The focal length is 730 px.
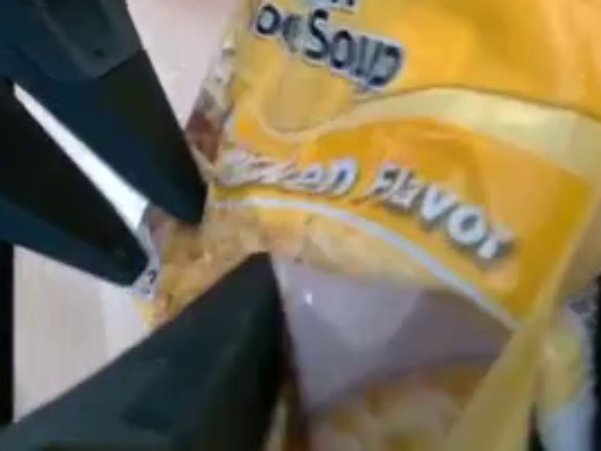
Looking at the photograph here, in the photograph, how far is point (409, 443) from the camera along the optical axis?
84 mm

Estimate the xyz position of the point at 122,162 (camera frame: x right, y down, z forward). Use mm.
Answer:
(-34, -12, 142)

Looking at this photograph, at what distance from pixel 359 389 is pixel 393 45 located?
4.7 centimetres

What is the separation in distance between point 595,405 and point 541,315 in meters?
0.017

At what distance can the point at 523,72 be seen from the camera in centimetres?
8.3

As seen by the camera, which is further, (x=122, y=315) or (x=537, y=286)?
(x=122, y=315)

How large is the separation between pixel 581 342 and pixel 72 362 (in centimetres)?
17.0

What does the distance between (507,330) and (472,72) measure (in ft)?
0.106

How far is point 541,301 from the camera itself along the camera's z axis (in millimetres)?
76

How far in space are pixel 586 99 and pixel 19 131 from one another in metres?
0.127

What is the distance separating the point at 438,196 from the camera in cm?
8.5

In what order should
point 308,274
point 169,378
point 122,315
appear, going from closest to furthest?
point 169,378, point 308,274, point 122,315

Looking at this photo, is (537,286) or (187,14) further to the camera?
(187,14)

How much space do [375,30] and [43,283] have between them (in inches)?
6.85

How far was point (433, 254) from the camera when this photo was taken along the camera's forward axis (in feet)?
0.267

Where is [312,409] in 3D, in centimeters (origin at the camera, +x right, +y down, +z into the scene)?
(0.2, 2.2, 9.0)

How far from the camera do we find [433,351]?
81 millimetres

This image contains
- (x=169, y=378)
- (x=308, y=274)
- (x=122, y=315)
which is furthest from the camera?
(x=122, y=315)

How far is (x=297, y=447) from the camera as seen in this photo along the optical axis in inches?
3.63

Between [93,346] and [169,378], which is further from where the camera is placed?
[93,346]

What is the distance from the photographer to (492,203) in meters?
0.081

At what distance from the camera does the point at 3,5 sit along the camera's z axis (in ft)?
0.426

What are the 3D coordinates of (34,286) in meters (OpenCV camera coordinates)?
(-0.087, 0.019, 0.245)
